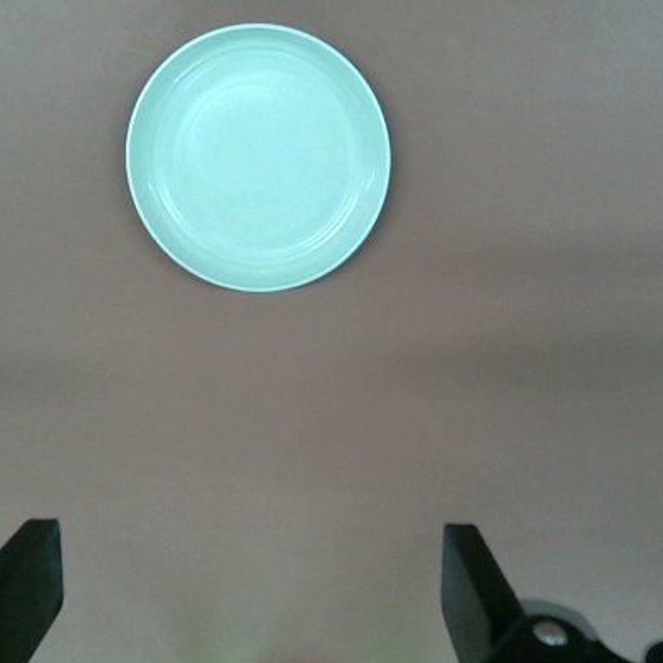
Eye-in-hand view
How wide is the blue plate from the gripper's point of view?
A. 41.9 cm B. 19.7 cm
B.

